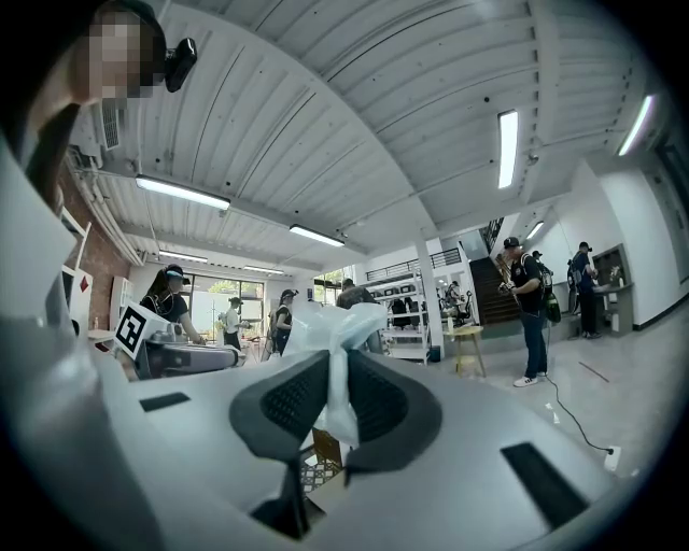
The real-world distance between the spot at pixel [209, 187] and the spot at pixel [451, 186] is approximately 360 centimeters.
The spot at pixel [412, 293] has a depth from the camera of 302 centimeters.
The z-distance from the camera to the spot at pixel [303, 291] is 525 centimeters.
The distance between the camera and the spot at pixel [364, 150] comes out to 159 centimeters.
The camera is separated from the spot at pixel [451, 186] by 211 centimeters.
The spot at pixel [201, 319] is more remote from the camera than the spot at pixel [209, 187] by 220 centimeters.
